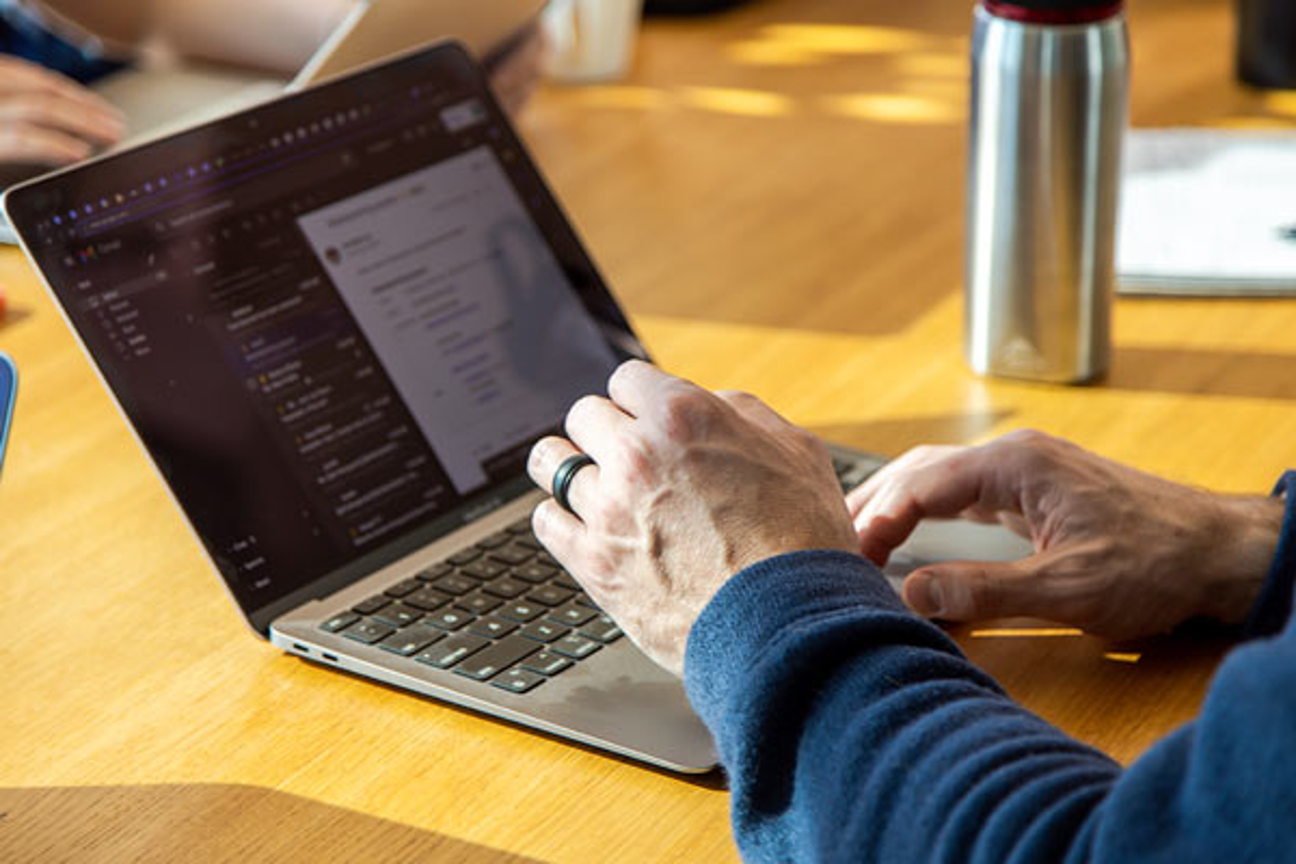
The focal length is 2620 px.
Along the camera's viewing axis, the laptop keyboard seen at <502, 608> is 102 centimetres out.
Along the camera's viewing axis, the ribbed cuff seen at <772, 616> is 88 centimetres out.
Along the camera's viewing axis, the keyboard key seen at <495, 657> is 99 centimetres out.
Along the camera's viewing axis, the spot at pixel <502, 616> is 102 centimetres out.
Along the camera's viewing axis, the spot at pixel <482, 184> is 117 centimetres out.
